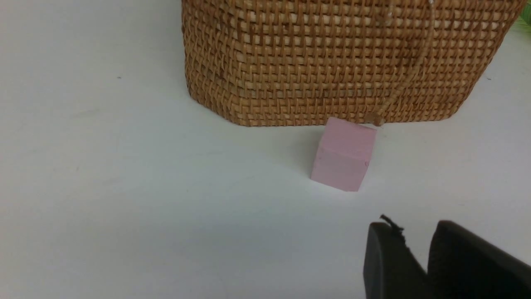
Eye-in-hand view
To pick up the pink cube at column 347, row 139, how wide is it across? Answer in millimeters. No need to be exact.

Around 34 millimeters.

